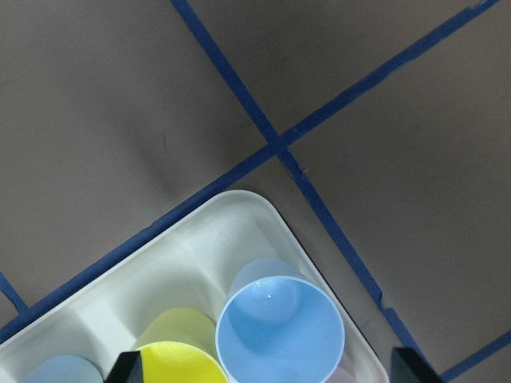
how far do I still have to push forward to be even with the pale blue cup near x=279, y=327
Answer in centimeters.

15.1 centimetres

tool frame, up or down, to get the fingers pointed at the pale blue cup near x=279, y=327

down

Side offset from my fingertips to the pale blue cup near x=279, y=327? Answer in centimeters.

right by 2.3 centimetres

